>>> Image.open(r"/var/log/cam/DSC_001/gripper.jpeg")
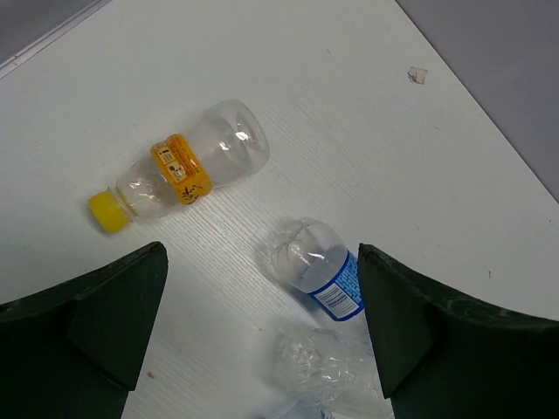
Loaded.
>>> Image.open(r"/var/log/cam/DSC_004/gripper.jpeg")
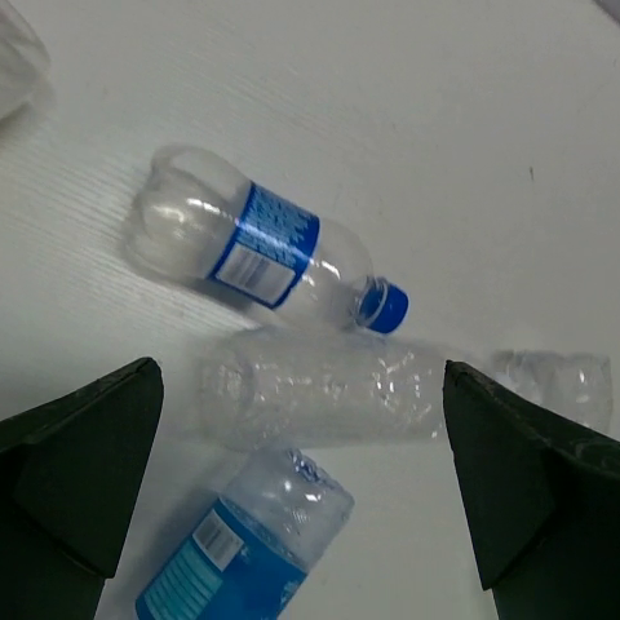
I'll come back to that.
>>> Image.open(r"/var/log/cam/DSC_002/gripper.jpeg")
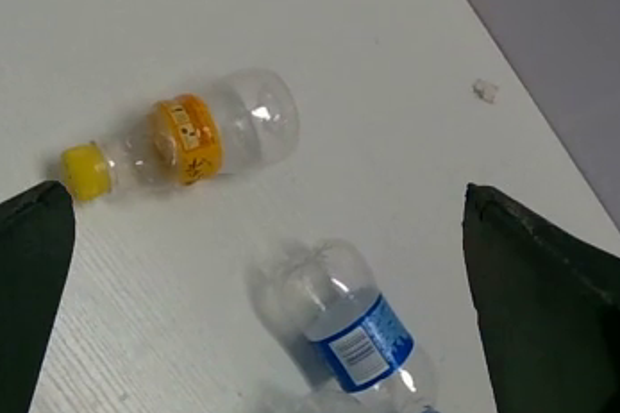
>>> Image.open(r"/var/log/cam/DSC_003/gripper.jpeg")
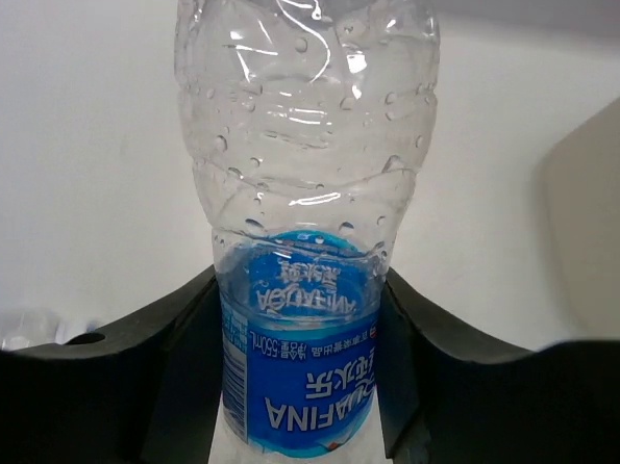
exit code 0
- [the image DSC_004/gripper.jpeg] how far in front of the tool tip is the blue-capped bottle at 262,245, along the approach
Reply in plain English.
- 99 mm forward.
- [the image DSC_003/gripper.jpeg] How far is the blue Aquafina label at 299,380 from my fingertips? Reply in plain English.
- Estimated at 56 mm.
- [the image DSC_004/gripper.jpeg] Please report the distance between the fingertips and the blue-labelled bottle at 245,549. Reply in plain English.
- 137 mm from the fingertips.
